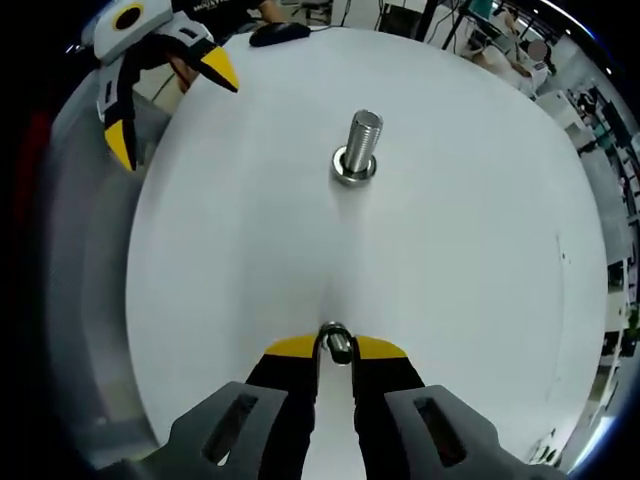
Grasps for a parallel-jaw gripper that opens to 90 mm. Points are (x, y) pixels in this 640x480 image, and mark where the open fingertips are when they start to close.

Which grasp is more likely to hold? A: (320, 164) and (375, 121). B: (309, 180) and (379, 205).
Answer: A

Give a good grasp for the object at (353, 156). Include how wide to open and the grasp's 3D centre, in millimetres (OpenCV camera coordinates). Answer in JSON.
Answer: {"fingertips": [[327, 139], [390, 159]], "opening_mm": 48, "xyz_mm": [23, -69, 140]}

